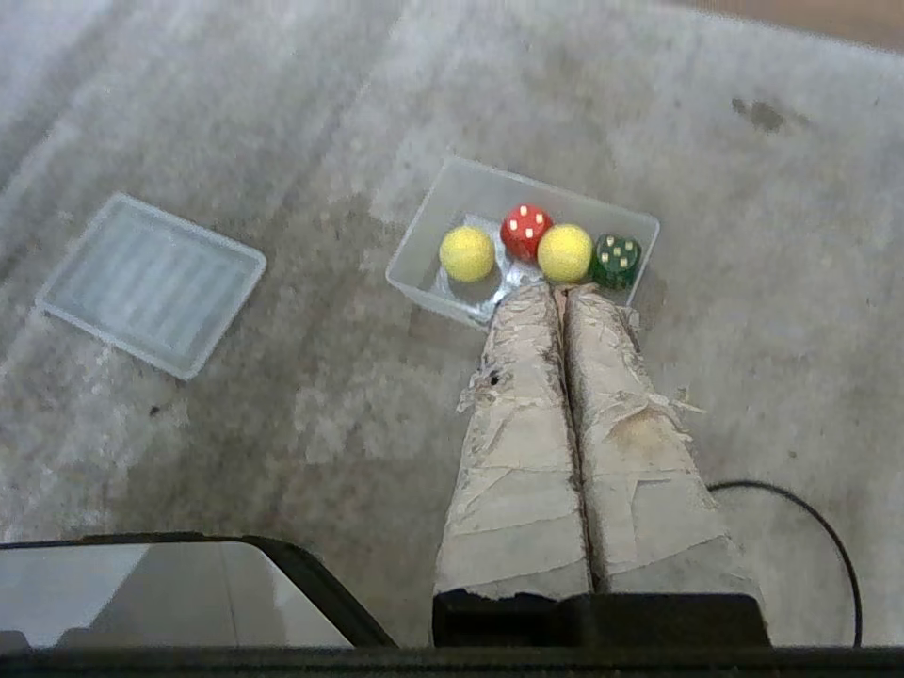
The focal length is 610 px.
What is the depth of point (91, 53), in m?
0.950
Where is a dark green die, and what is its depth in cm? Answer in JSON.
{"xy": [615, 252], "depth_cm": 67.9}
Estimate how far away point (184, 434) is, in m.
0.716
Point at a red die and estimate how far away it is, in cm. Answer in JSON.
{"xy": [527, 222], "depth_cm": 70.4}
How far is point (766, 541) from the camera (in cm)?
61.4
